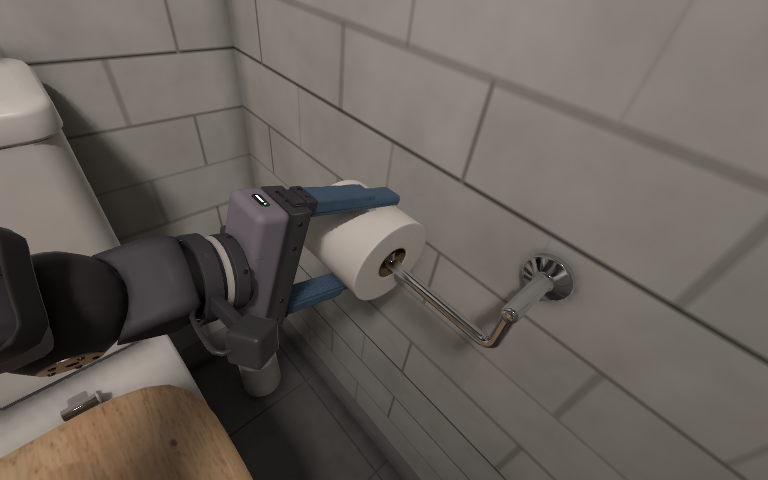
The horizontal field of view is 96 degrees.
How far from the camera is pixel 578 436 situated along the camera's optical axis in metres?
0.38

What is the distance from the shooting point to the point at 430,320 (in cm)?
49.1

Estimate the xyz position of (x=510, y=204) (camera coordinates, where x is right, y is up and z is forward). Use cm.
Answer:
(11.8, 3.3, 32.3)

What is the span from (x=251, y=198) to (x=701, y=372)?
36.4cm

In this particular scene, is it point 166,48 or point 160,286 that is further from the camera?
point 166,48

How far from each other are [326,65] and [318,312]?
544 mm

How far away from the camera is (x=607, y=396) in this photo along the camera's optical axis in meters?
0.33

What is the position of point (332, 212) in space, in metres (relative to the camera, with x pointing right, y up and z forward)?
(-0.047, 0.025, 0.316)

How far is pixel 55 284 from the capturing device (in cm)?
18.5

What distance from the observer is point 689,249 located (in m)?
0.24

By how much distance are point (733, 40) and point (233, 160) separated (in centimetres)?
72.4

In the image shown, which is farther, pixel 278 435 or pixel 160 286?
pixel 278 435

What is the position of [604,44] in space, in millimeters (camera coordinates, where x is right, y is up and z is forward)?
(143, 127, 225)

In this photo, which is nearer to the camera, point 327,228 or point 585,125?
point 585,125

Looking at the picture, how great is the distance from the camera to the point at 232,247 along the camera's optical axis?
26.2 centimetres

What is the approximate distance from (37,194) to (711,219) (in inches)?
23.82

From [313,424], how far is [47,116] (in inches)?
33.08

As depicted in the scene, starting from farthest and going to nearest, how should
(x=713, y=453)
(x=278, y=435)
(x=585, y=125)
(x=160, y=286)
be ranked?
(x=278, y=435)
(x=713, y=453)
(x=585, y=125)
(x=160, y=286)

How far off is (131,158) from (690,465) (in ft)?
2.66

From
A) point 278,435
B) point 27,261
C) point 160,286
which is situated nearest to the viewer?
point 27,261

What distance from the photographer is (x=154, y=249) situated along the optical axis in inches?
9.06

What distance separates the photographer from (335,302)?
71.3cm

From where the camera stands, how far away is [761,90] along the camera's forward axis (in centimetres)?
18.4
